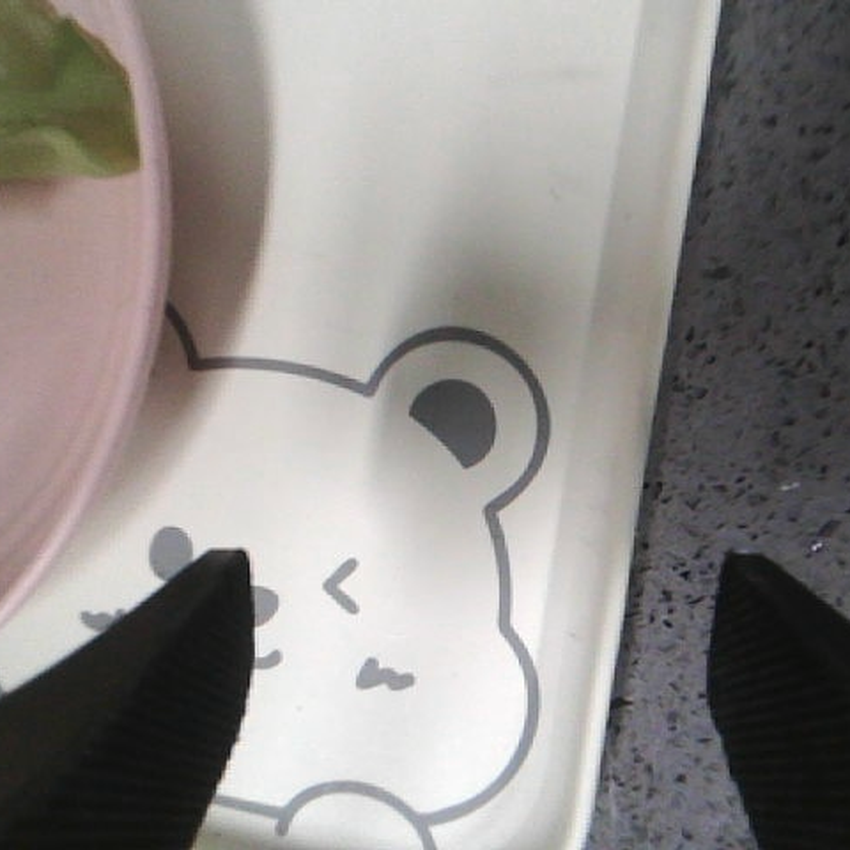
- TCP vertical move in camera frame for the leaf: Up.
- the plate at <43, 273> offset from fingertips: Left: 8.6 centimeters, up: 3.2 centimeters and forward: 6.7 centimeters.
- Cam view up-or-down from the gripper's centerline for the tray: Up.
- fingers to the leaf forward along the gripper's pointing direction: 6.5 centimeters.
